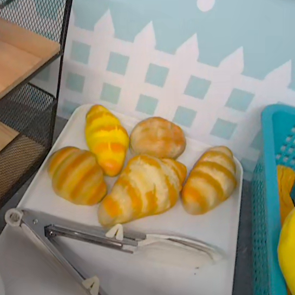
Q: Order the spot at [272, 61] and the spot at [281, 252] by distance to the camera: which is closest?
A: spot at [281, 252]
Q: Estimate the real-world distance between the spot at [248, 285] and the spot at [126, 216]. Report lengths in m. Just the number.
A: 0.161
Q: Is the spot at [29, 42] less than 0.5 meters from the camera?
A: yes
